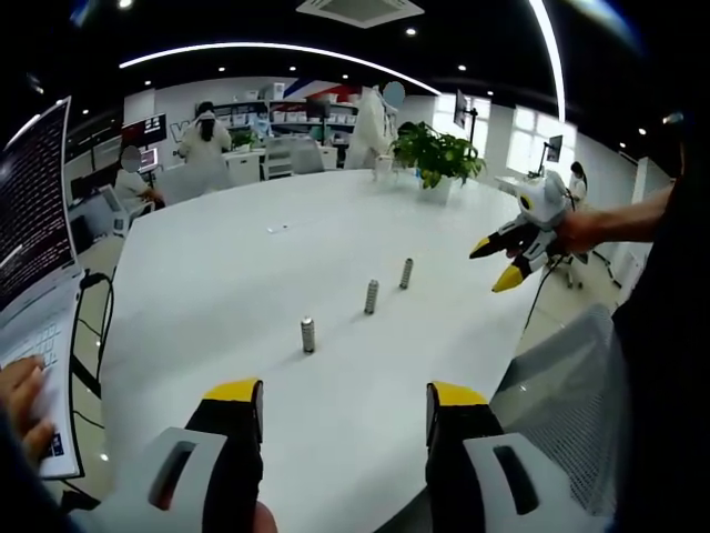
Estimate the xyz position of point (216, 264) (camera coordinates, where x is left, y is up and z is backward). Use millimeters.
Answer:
(280, 26, -441)

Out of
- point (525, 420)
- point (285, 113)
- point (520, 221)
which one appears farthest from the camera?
point (285, 113)

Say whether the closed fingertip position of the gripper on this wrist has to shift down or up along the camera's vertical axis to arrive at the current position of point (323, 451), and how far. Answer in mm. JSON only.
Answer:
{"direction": "down", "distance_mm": 117}

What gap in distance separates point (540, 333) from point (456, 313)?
1.731 meters

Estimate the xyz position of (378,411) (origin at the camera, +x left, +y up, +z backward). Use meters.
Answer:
(-0.033, -0.150, -0.231)

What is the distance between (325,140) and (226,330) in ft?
14.749

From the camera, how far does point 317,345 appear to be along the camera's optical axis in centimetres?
30.3

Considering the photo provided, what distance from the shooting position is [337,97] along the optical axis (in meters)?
4.840

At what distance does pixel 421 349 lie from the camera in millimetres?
306

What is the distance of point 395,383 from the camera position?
0.261 meters

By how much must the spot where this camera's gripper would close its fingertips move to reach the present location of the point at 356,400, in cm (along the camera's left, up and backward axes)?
(-0.5, -8.1, -12.6)

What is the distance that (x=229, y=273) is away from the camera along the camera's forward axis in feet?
1.376

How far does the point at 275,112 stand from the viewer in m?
4.332

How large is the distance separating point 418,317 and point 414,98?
7.064 m

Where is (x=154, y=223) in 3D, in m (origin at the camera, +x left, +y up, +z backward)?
(0.728, 0.200, -0.638)

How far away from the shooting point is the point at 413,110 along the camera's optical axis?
5.118 m

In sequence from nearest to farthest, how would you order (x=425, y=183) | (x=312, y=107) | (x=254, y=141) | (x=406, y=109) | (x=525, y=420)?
(x=525, y=420) < (x=425, y=183) < (x=254, y=141) < (x=312, y=107) < (x=406, y=109)

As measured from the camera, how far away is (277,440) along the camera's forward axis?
0.193m

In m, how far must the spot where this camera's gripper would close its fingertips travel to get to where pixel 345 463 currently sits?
0.141

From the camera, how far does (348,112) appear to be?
4.740 meters

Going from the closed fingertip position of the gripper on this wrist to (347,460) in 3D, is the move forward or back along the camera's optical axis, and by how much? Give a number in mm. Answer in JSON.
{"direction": "forward", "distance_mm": 66}

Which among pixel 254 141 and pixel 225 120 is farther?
pixel 225 120

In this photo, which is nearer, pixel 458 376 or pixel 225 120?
pixel 458 376

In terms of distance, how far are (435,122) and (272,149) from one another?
4593mm

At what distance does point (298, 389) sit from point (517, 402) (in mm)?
307

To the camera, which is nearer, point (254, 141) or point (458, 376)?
point (458, 376)
